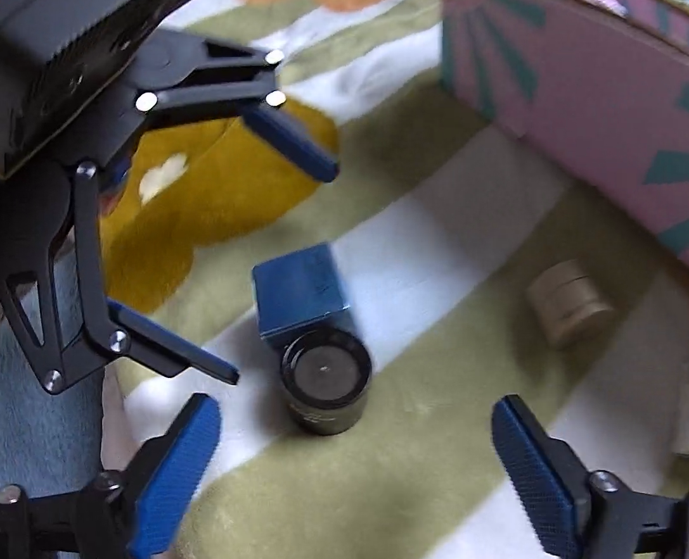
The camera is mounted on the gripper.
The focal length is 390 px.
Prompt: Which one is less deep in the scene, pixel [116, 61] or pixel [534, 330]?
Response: pixel [116, 61]

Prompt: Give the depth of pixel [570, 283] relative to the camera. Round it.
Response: 15 cm

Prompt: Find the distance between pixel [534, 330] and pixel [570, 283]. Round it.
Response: 3 cm

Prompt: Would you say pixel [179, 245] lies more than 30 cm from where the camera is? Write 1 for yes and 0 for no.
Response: 0

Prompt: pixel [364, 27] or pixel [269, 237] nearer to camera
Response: pixel [269, 237]

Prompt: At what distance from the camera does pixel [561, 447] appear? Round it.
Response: 8 cm

